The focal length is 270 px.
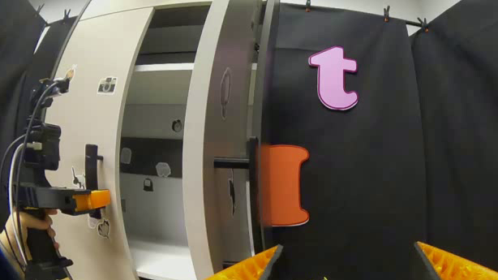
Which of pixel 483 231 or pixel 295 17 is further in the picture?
pixel 295 17

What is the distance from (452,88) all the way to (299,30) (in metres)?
0.511

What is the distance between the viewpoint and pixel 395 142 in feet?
2.148

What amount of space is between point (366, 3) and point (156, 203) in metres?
1.578

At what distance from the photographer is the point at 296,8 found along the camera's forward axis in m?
0.712

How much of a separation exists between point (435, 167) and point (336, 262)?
43.5 cm

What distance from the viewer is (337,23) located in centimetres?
71.3

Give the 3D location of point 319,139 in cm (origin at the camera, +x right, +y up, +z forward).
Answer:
(18.3, 0.2, 65.2)

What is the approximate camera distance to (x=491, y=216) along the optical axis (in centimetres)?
39.4

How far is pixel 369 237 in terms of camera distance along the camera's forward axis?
60.4 centimetres

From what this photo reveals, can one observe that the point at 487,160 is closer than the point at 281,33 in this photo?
Yes

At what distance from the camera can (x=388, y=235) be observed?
1.983ft

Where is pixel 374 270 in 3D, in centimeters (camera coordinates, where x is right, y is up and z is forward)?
(31.1, -42.7, 58.3)

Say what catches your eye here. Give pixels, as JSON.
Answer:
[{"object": "shoe cabinet", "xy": [109, 99]}]

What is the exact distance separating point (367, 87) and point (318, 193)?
378 millimetres

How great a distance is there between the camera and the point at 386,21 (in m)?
0.730

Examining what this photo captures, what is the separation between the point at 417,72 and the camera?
0.716 metres
